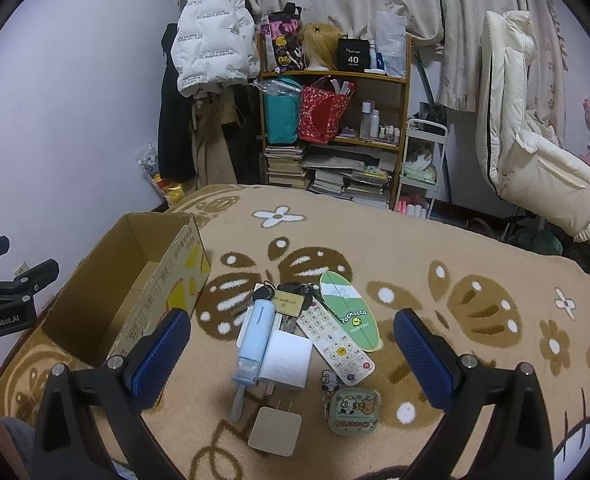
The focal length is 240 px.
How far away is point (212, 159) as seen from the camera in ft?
3.759

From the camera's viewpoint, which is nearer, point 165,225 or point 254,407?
point 254,407

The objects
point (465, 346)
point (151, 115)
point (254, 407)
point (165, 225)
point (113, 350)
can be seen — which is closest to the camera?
point (113, 350)

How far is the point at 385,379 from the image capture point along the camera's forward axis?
0.788ft

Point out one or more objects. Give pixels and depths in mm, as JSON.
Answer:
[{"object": "white charger", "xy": [285, 359], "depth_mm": 245}]

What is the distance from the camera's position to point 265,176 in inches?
49.82

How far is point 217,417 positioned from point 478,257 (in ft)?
1.740

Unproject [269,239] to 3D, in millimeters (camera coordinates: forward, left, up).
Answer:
(442, 47, 1)

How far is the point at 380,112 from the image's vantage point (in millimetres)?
1070

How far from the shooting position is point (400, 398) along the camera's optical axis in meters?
0.218

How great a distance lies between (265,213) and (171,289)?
30.1cm

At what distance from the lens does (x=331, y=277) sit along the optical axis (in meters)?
0.363

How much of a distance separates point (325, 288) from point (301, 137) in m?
0.858

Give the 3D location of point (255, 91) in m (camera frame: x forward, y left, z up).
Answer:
(1.104, 0.210, 0.795)

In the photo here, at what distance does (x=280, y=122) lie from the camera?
1021 millimetres

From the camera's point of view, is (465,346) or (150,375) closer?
(150,375)

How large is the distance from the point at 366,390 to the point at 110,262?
392mm

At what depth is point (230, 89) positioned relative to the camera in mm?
1001
